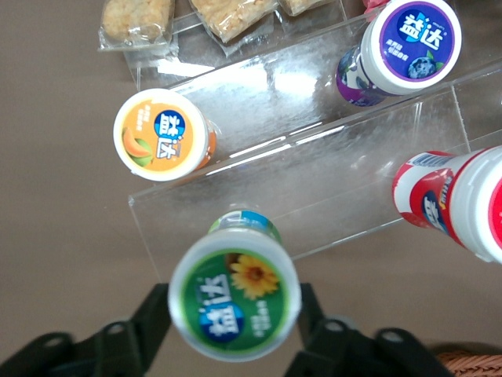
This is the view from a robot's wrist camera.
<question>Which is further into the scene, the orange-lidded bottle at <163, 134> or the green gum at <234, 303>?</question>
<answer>the orange-lidded bottle</answer>
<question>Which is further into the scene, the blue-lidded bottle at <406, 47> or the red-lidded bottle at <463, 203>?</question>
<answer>the blue-lidded bottle</answer>
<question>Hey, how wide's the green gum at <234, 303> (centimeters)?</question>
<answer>6 cm</answer>
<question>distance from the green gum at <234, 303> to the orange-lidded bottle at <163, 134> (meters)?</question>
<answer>0.11 m</answer>
